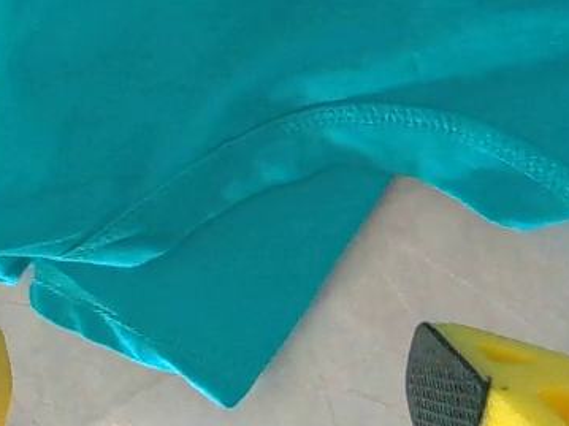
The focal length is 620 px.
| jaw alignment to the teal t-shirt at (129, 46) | left: 1.0 in; up: 0.3 in |
